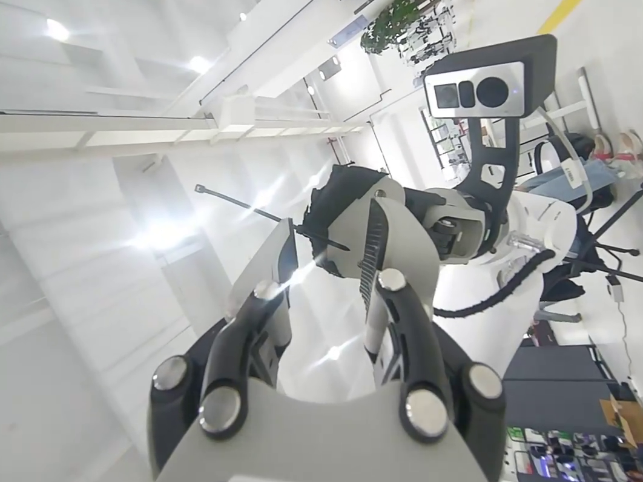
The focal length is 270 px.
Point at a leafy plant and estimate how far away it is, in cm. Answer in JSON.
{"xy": [401, 14], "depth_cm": 481.3}
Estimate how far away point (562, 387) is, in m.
3.89
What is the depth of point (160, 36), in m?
4.41
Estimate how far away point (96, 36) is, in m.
3.68
